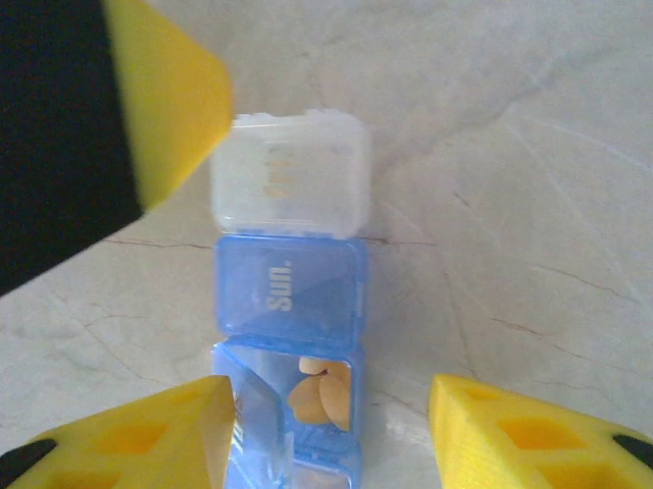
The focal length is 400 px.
Is point 359,345 less than 5 cm away from where the picture was taken?
A) Yes
B) No
B
Is point 260,231 less than 20 cm away from where the picture was taken?
A) Yes
B) No
A
Is point 338,333 less than 5.2 cm away from where the picture was taken?
A) Yes
B) No
B
Is point 453,156 less than 20 cm away from where the picture was taken?
A) No
B) Yes
B
Is point 541,293 less than 5 cm away from where the picture was taken?
A) No
B) Yes
A
Is point 223,115 less than 5 cm away from where the picture was taken?
A) Yes
B) No
B
Distance of point 398,441 from the lens?
A) 43 cm
B) 28 cm
C) 18 cm
D) 12 cm
D
What is the Euclidean distance between point 260,231 and point 338,333?
A) 3 cm
B) 17 cm
C) 6 cm
D) 10 cm
A
